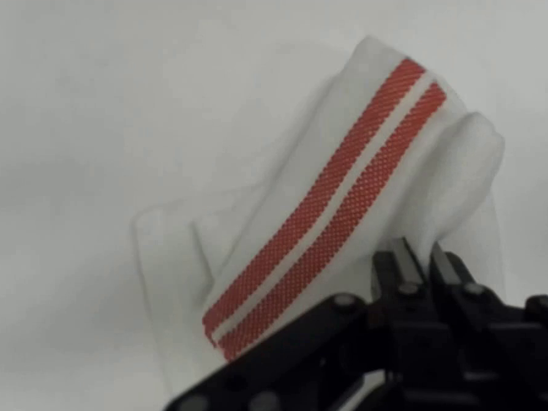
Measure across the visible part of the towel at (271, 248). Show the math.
Real size ≈ 19.0 cm
Edge pixels: (157, 339), (460, 100)
Apparent size = sqrt((460 - 157)^2 + (339 - 100)^2) = 386 px
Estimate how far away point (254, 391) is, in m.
0.091
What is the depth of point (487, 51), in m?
0.252
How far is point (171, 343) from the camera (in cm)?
23.5
